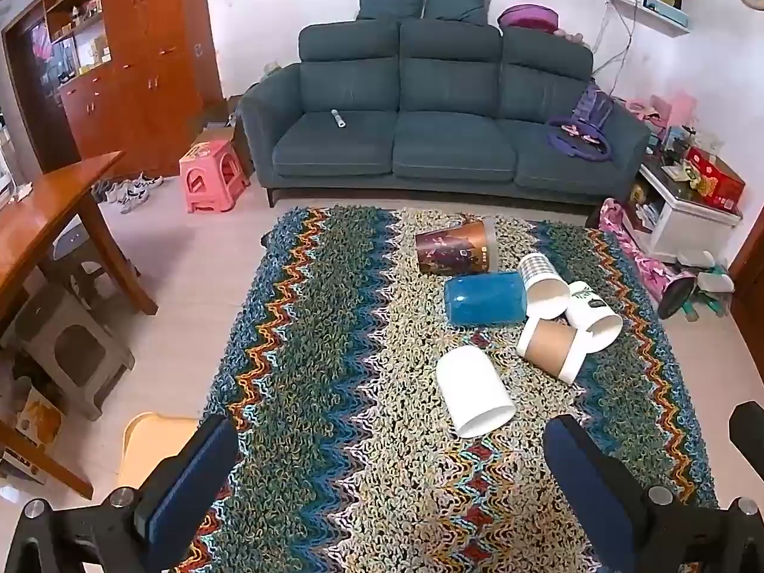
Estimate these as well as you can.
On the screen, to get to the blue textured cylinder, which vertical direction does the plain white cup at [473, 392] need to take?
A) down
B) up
B) up
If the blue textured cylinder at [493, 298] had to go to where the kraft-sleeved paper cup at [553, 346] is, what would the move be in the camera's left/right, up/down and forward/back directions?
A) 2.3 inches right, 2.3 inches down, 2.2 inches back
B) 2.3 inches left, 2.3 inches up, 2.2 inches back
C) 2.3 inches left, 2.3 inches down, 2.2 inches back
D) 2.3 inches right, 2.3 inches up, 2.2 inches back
A) 2.3 inches right, 2.3 inches down, 2.2 inches back
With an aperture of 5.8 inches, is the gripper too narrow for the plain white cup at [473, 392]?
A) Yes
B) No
B) No
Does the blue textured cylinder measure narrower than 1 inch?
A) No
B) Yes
A) No
